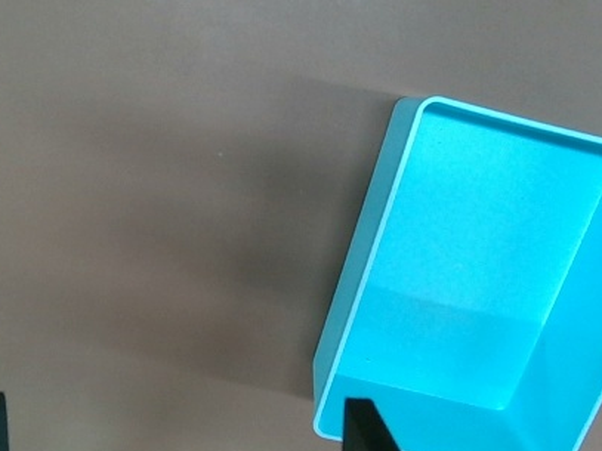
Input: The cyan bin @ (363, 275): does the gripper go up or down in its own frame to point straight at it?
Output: Down
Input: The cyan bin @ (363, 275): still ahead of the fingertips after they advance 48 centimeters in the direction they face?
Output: Nope
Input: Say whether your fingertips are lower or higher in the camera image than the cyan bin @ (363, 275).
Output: Lower
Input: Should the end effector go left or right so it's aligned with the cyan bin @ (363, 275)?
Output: Right
